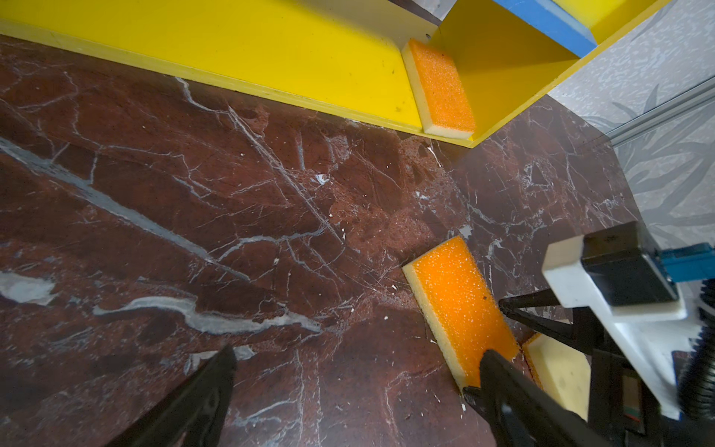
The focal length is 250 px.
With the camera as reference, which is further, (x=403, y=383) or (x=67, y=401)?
(x=403, y=383)

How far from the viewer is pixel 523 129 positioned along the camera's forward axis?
43.5 centimetres

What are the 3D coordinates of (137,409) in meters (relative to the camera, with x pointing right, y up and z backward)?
(-0.113, -0.090, -0.129)

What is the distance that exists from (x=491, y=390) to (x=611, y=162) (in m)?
0.772

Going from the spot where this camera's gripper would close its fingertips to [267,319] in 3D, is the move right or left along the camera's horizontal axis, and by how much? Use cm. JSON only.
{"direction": "left", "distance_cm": 5.9}

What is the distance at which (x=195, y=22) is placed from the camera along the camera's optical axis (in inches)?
8.09

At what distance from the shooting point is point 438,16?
45.2cm

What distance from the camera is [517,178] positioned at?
372mm

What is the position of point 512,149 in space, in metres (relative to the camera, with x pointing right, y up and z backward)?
(0.246, 0.107, -0.394)

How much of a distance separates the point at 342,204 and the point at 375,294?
7.8cm

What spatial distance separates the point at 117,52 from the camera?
174 mm

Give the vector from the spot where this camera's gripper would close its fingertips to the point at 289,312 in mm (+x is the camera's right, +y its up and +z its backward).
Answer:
(-46, -8, -82)

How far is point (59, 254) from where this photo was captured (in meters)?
0.135

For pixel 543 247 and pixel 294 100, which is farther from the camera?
pixel 543 247

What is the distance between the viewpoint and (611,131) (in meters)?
0.667

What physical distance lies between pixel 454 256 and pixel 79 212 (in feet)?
0.887

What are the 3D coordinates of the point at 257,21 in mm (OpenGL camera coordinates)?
(-92, 176, -235)

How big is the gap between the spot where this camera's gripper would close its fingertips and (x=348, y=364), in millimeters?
99

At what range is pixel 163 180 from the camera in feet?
0.553

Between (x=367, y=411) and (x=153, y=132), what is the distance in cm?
23.8

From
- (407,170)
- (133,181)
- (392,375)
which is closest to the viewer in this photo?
(133,181)

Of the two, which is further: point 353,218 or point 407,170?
point 407,170

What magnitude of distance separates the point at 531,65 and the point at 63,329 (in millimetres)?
413

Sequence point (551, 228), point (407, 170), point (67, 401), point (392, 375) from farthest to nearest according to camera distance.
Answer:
point (551, 228), point (407, 170), point (392, 375), point (67, 401)

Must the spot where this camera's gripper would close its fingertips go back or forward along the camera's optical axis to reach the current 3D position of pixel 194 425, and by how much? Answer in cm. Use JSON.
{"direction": "back", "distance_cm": 1.7}

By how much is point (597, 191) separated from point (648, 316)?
0.510m

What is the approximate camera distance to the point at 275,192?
0.658ft
